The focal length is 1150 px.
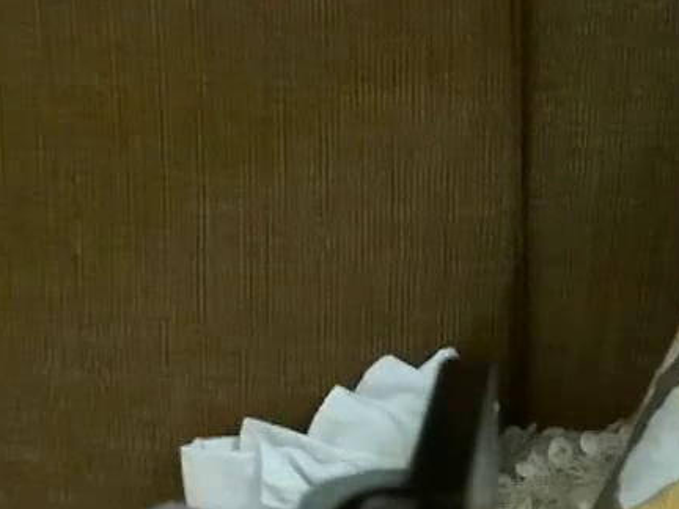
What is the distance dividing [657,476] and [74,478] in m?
0.472

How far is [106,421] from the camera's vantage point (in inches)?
30.15

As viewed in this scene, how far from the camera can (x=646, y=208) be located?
0.663 metres

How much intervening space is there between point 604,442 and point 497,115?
20.1 cm

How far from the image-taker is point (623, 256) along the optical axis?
2.218 ft

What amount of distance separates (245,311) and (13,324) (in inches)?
5.68

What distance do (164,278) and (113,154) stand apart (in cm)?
7.9

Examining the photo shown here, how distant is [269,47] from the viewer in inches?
26.87

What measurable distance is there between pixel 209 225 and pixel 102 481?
18.5 cm

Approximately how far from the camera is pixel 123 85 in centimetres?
70.6

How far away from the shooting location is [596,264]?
2.242ft

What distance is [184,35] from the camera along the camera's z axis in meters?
0.691

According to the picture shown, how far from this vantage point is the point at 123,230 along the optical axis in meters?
0.732

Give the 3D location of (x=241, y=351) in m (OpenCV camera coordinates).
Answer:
(-0.057, 0.060, 0.735)

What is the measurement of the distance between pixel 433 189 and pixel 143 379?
0.220m

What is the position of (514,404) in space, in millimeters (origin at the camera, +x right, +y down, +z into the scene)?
(111, 95, 724)

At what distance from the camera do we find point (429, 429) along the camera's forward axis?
0.449 ft

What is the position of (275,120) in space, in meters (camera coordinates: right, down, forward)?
(-0.034, -0.078, 0.693)
